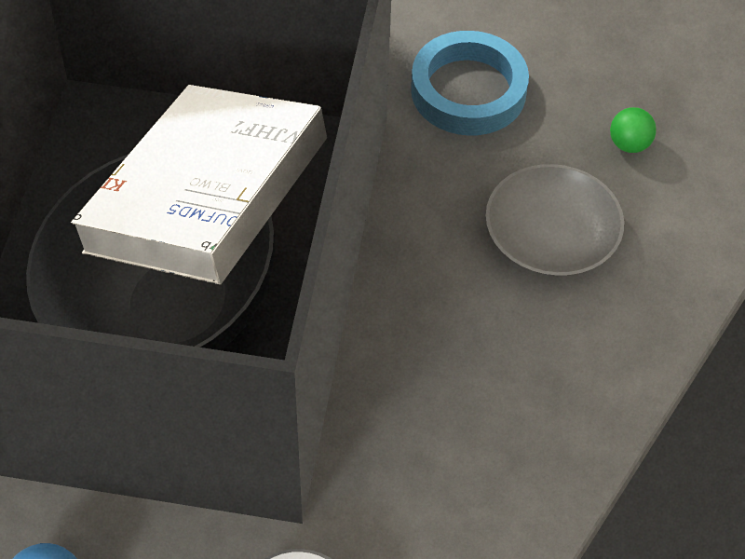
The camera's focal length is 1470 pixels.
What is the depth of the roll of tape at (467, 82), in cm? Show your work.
Real span ≈ 10.3 cm
Opposite edges: (412, 74), (526, 91)
Span in pixels = √((526 − 412)² + (91 − 74)²) = 115 px
Distance from the camera = focal length × real span ÷ span in pixels = 1470 × 10.3 ÷ 115 = 131.7 cm
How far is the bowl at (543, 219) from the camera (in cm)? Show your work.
Real span ≈ 11.5 cm
Opposite edges: (486, 219), (623, 219)
Span in pixels = 623 − 486 = 137 px
Distance from the camera = focal length × real span ÷ span in pixels = 1470 × 11.5 ÷ 137 = 123.4 cm
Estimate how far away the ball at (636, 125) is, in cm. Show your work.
Real span ≈ 3.9 cm
Opposite edges: (617, 146), (649, 113)
Span in pixels = √((649 − 617)² + (146 − 113)²) = 46 px
Distance from the camera = focal length × real span ÷ span in pixels = 1470 × 3.9 ÷ 46 = 124.6 cm
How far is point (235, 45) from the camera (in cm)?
125.9
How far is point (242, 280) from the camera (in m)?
1.18
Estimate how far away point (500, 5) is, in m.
1.40
